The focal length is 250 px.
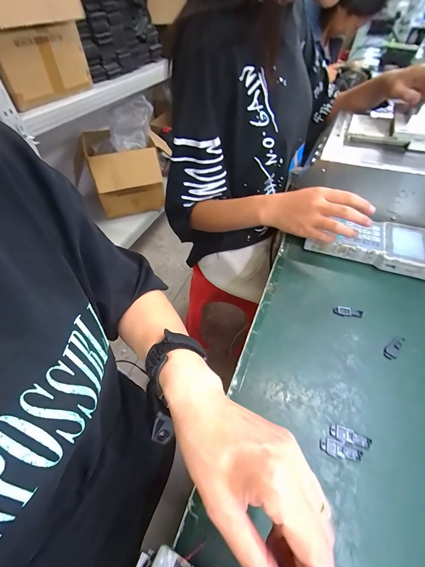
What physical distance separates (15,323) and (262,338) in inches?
11.04

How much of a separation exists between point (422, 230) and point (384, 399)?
323 millimetres

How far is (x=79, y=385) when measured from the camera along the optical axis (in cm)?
19.9

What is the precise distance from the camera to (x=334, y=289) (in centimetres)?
40.4

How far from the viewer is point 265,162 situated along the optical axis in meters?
0.522

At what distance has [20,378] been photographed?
169 mm

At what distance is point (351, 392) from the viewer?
0.299 m

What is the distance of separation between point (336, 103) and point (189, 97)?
0.468 metres

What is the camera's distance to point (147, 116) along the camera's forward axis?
1.225 meters

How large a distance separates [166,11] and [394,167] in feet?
4.267

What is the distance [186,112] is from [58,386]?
512mm

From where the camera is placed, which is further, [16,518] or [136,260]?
[136,260]

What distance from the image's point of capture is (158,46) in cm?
118.3

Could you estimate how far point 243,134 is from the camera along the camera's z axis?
49.3cm

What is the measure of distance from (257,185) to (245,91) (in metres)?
0.165

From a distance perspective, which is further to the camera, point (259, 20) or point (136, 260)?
point (259, 20)

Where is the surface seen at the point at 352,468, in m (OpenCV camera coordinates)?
(0.143, 0.190, 0.250)

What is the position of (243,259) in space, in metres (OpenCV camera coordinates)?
(0.080, -0.060, 0.648)

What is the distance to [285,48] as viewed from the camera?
437mm

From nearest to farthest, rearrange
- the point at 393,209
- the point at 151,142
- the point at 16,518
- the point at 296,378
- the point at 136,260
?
the point at 16,518 → the point at 296,378 → the point at 136,260 → the point at 393,209 → the point at 151,142

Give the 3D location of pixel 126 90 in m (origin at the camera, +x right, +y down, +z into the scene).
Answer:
(-0.357, -0.794, 1.066)

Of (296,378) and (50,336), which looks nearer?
(50,336)

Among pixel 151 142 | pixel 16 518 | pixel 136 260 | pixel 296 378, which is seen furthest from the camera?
pixel 151 142
